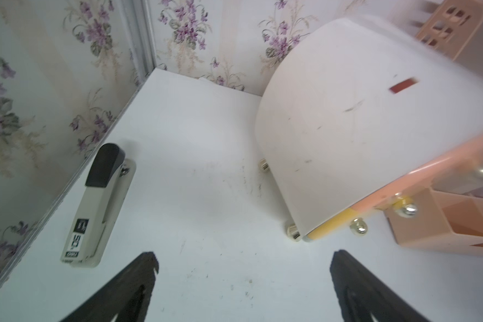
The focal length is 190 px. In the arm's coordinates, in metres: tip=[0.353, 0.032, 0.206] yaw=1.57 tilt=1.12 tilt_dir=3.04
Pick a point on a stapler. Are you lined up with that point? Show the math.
Stapler: pixel (98, 209)
Where the gripper would land, going straight down: (217, 286)
Offset right in the image ≈ -0.161 m
Offset up in the image ≈ 0.074 m
Image right, in the arm's axes = (cos(yaw), sin(yaw)) = (cos(1.57), sin(1.57)) = (0.001, 1.000)
Image up, in the arm's axes = (-sin(yaw), cos(yaw)) = (-1.000, 0.001)
Move = offset right × image right + offset up × image up = -0.161 × (0.001, 1.000) + 0.074 × (-1.000, 0.001) = (-0.074, -0.161) m
Goal = tip + move = (0.353, 0.032) + (-0.074, -0.161) = (0.279, -0.129) m
Length of the move = √((-0.074)² + (-0.161)²) = 0.177 m
Lined up (within 0.02 m)? 0.177 ≥ 0.02, so no
